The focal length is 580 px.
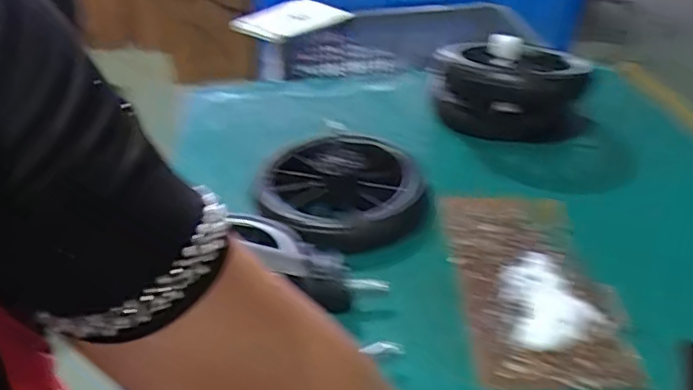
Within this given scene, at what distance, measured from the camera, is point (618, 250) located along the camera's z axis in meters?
0.745

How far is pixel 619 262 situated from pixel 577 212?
81 millimetres

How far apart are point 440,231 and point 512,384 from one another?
0.217 m

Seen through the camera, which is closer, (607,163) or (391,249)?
(391,249)

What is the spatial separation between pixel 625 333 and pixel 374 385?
0.405 metres

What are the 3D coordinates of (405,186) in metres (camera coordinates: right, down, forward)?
(0.076, -0.010, 0.745)

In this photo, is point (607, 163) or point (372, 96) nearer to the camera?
point (607, 163)

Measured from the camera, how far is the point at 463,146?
88.4 cm

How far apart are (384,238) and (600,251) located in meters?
0.282

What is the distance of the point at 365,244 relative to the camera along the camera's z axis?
2.246 ft

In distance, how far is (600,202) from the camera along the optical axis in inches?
30.20

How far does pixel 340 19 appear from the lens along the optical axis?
131.8 cm

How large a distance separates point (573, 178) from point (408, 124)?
0.257 m

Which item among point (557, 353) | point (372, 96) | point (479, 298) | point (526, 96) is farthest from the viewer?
point (372, 96)

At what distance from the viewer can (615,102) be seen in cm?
93.6

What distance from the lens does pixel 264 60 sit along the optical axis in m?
1.287

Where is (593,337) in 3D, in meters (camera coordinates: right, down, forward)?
(0.245, 0.141, 0.574)

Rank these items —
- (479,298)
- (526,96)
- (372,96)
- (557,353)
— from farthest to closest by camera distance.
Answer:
(372,96), (526,96), (479,298), (557,353)

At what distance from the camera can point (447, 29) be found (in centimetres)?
127.1

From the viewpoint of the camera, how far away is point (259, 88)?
41.91 inches

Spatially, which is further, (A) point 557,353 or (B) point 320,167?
(B) point 320,167

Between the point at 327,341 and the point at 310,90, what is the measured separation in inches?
32.02

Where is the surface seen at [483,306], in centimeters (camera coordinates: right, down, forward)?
(14.5, 11.8, 61.5)
